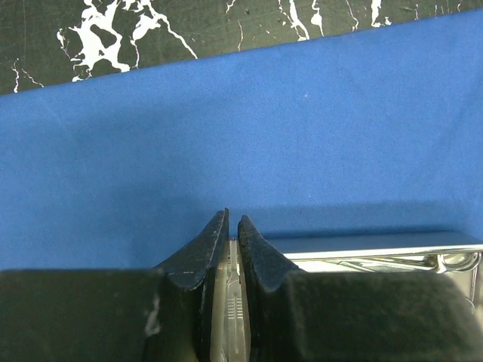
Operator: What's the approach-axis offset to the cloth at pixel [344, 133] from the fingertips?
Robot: 72 mm
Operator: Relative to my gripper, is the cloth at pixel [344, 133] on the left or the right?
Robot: Right
